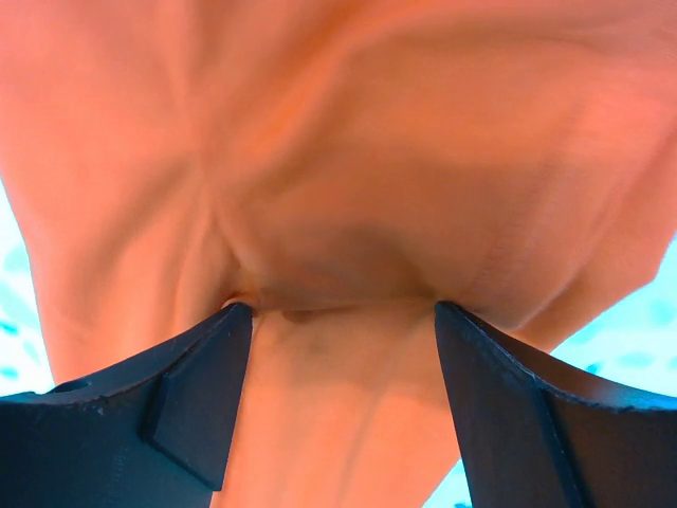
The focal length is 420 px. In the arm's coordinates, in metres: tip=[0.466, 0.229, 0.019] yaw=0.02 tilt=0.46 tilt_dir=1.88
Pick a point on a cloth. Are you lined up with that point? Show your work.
Cloth: at (340, 166)
Spot straight below the gripper: (343, 309)
Error right in the picture ≈ 0.000 m
Error up in the picture ≈ 0.052 m
Picture right, in the arm's axes = (cos(yaw), sin(yaw)) = (cos(0.02), sin(0.02)) = (1.000, 0.020)
Picture up, in the arm's axes = (-sin(yaw), cos(yaw)) = (-0.020, 1.000)
Move = error right * picture right + error up * picture up = 0.000 * (1.000, 0.020) + 0.052 * (-0.020, 1.000) = (-0.001, 0.052) m
Target = tip + move = (0.466, 0.229) + (-0.001, 0.052) = (0.465, 0.281) m
Distance to move = sqrt((-0.001)^2 + 0.052^2) = 0.052 m
Lined up (within 0.02 m)? 0.052 >= 0.02, so no
